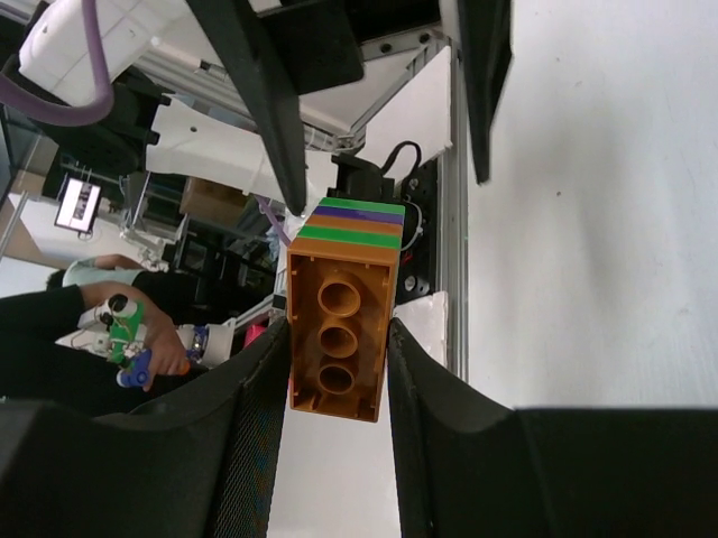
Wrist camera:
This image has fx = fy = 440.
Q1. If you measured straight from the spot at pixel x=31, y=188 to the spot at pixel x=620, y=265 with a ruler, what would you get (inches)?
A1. Approximately 162.9 in

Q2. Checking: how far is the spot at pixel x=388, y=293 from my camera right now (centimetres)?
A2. Approximately 12.9 cm

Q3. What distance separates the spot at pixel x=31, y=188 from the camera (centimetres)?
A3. Approximately 336.9 cm

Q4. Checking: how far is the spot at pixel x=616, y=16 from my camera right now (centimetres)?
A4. Approximately 41.4 cm

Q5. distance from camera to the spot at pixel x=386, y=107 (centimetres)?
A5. Approximately 79.2 cm

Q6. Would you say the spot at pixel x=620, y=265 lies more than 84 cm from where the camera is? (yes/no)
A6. No

